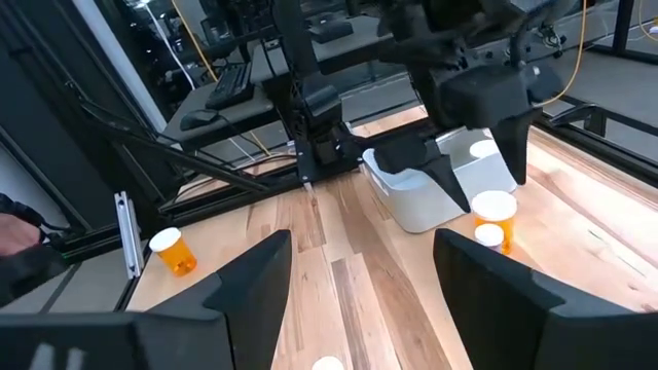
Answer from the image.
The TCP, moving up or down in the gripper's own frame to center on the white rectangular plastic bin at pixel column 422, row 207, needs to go 11.5 centimeters down.
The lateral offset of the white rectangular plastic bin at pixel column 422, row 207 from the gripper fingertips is 9.6 centimeters to the right.
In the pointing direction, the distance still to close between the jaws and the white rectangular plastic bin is 28.4 centimeters.
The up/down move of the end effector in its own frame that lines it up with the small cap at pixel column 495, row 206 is 9.2 centimeters down.
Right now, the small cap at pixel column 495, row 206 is 30.1 centimeters from the gripper tips.
